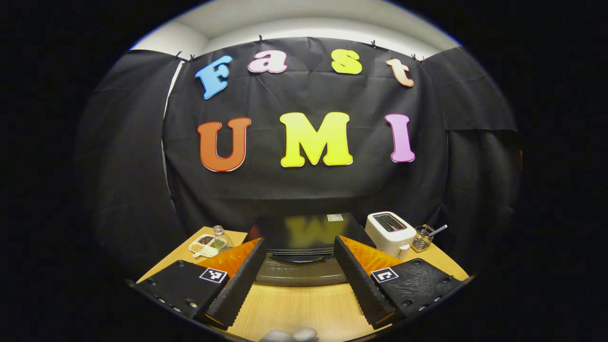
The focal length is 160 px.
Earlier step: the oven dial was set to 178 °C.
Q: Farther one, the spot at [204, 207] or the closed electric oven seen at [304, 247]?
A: The spot at [204, 207] is the farther one.
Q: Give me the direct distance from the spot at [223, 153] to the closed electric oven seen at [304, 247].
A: Close to 61.7 centimeters.
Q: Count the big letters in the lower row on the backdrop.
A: Three letters
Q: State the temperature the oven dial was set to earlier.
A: The oven dial was set to 178 °C.
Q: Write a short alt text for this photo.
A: A fisheye view past two gripper jaws shows kitchen items below a display of colourful letters.
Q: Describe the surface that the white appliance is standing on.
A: It is standing on a light wooden tabletop.
